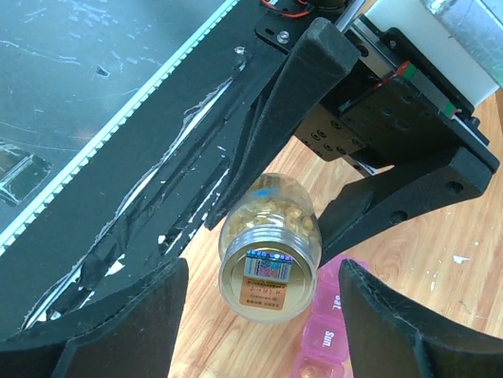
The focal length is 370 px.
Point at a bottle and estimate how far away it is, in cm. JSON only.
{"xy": [269, 247], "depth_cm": 14.4}
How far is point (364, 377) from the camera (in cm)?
10.8
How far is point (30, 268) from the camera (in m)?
0.29
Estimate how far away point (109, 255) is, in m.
0.31
